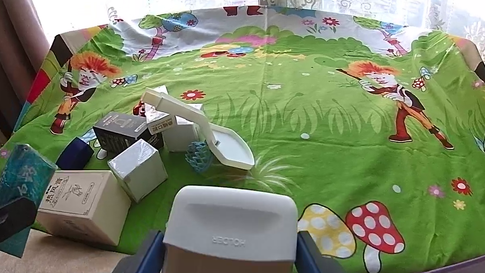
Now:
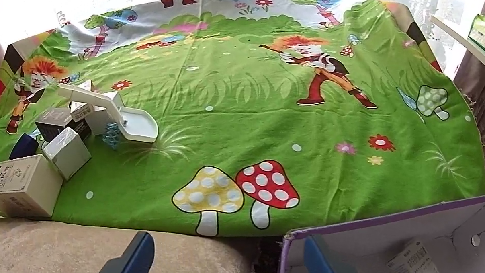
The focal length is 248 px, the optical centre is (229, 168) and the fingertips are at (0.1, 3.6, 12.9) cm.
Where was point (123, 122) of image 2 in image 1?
[216, 143]
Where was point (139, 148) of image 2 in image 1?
[231, 174]
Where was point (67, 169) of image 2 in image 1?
[138, 190]
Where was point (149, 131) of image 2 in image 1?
[242, 155]
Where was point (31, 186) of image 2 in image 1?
[97, 211]
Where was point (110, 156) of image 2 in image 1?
[194, 180]
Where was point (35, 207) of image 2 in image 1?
[98, 234]
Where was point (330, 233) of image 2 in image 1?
out of view
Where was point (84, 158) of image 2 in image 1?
[159, 178]
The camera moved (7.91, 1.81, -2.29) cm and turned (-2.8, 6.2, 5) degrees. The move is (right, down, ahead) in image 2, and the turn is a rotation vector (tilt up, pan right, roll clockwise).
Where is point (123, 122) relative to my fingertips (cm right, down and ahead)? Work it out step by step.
Same point in image 1: (216, 143)
Lens distortion: too large to triangulate
Depth ≈ 26.3 cm
Right of the camera ≈ -12.2 cm
Down from the camera ≈ -5.2 cm
Offset = (right, down, depth) - fingertips = (-12.2, -5.2, 26.3) - (0.1, 3.6, 12.9) = (-12.3, -8.8, 13.4) cm
Between the fingers? no
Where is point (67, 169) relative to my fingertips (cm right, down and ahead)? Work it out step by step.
Same point in image 1: (138, 190)
Lens distortion: too large to triangulate
Depth ≈ 24.6 cm
Right of the camera ≈ -19.1 cm
Down from the camera ≈ 0.1 cm
Offset = (right, down, depth) - fingertips = (-19.1, 0.1, 24.6) - (0.1, 3.6, 12.9) = (-19.2, -3.5, 11.7) cm
Between the fingers? no
